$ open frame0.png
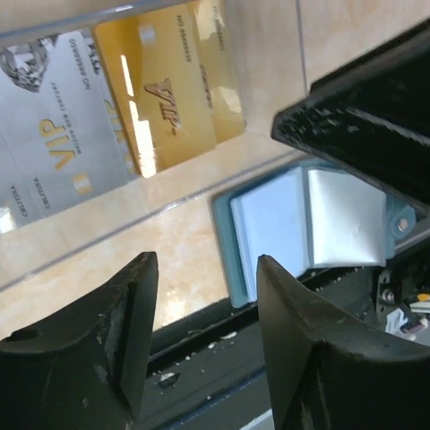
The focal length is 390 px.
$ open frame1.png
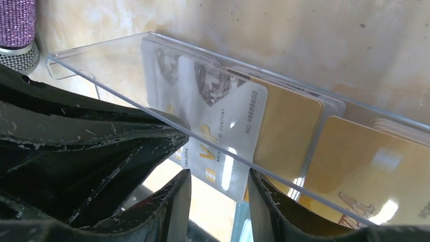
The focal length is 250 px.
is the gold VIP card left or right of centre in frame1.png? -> Right.
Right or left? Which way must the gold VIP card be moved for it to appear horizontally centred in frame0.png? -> Right.
